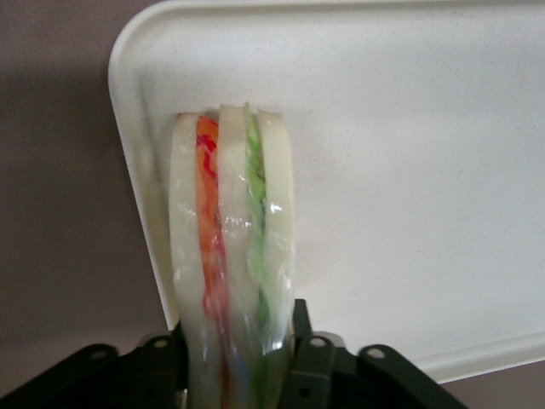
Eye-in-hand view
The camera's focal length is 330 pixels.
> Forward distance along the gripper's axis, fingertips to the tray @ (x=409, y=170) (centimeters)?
approx. 3.6 cm
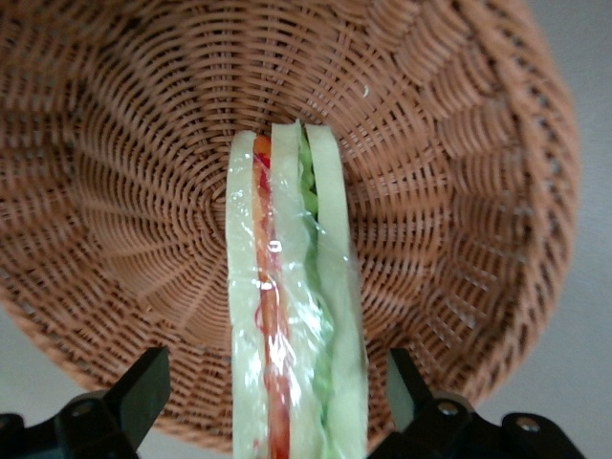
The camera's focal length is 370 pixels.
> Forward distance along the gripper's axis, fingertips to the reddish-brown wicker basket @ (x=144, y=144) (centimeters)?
approx. 5.1 cm
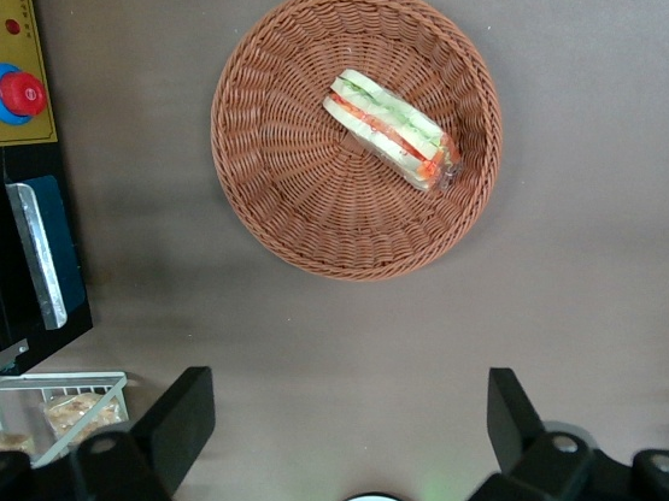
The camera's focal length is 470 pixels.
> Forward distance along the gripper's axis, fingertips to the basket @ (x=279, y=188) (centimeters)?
approx. 37.5 cm
